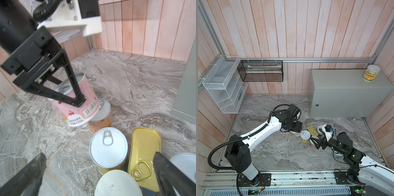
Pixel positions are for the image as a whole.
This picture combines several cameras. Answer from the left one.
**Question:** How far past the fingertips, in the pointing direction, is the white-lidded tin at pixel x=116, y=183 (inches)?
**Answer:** 1

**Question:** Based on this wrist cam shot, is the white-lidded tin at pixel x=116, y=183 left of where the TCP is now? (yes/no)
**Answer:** no

